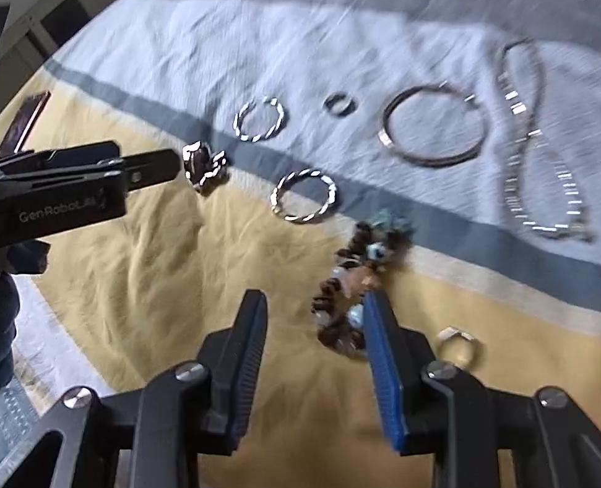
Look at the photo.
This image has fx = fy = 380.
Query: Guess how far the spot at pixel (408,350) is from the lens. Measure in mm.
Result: approx. 93 mm
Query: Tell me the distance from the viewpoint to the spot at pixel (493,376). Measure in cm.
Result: approx. 14.6 cm
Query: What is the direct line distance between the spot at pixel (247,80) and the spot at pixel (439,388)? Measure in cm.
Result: approx. 29.2 cm
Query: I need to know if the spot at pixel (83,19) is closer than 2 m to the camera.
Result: yep
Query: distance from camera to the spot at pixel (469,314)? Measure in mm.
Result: approx. 164 mm
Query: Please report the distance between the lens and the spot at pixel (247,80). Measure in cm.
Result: approx. 30.1 cm
